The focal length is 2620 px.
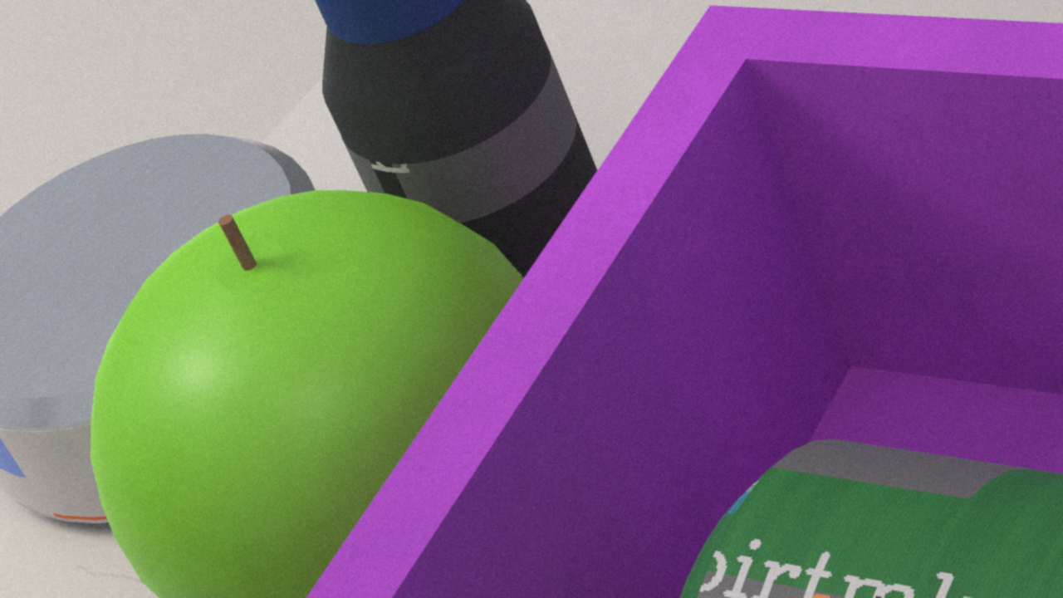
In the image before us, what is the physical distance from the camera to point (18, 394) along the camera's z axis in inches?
19.68

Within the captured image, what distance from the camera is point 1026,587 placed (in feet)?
1.081

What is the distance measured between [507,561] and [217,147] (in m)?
0.177

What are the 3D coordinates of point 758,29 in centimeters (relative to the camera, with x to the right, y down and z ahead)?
(3.8, -4.5, 43.9)

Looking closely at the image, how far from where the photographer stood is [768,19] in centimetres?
44.0

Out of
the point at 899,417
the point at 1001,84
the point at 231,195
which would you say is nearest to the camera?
the point at 1001,84

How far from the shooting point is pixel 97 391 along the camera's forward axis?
444mm

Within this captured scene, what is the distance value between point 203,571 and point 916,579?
0.447 ft

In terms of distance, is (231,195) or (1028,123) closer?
(1028,123)

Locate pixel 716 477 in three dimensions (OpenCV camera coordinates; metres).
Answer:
(0.031, 0.030, 0.441)

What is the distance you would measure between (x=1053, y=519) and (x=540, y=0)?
294 millimetres

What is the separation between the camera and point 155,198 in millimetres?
534

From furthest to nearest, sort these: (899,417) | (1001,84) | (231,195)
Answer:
(231,195) → (899,417) → (1001,84)

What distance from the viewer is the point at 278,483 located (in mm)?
415

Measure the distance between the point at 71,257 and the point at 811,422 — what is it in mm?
158

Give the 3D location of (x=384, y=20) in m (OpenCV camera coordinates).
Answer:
(-0.026, -0.050, 0.468)

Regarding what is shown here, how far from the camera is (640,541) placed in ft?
1.385

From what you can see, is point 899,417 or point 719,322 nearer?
point 719,322

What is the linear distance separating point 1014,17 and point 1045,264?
0.403ft

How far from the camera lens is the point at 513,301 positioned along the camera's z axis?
0.407 metres

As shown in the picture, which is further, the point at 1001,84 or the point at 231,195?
the point at 231,195

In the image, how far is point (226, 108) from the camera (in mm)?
622

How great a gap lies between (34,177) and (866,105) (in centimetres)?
26.4
